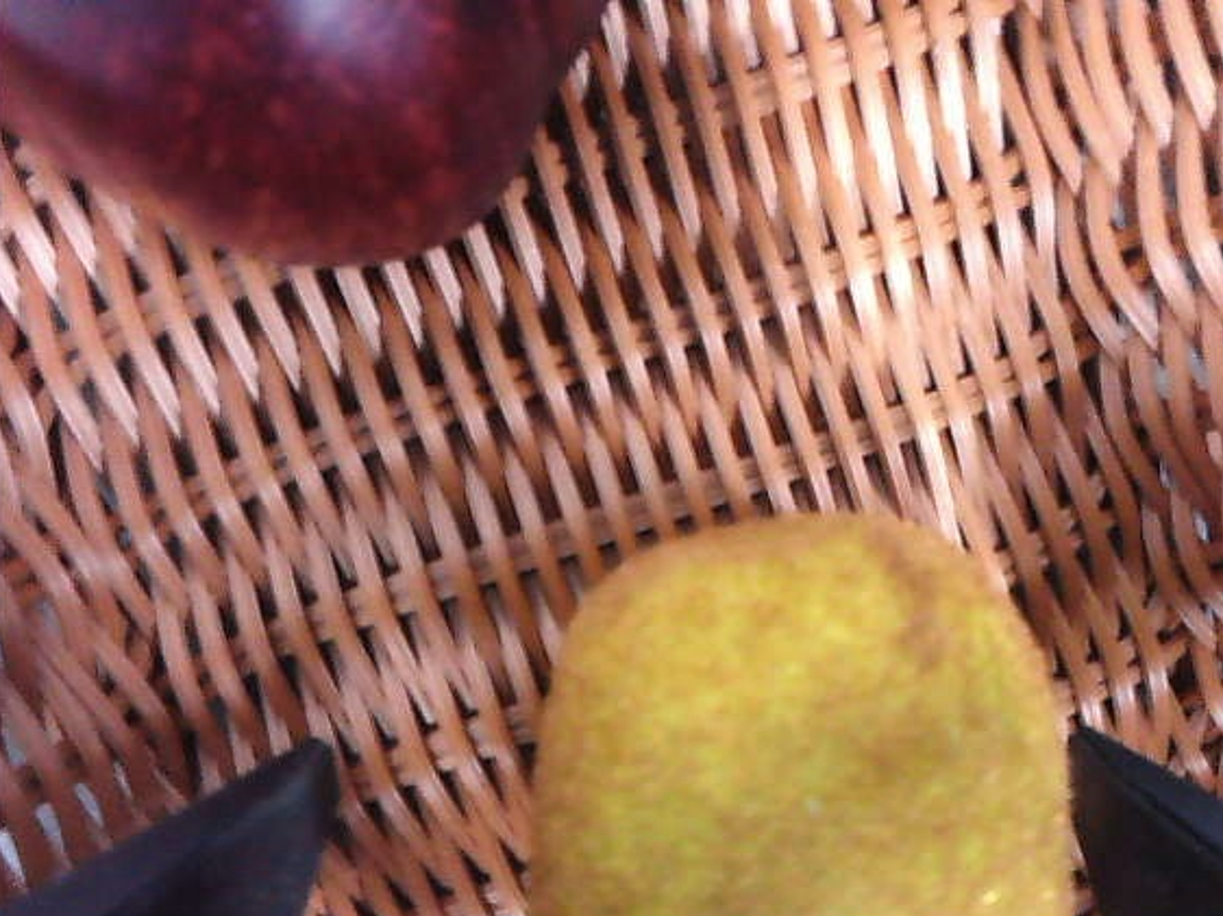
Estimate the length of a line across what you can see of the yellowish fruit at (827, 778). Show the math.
Real size ≈ 5.3 cm
Edge pixels: (536, 778), (1067, 778)
Size in pixels = 1067 − 536 = 531 px
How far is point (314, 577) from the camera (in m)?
0.130
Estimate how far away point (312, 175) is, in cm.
8.7
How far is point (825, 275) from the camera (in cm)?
13.2
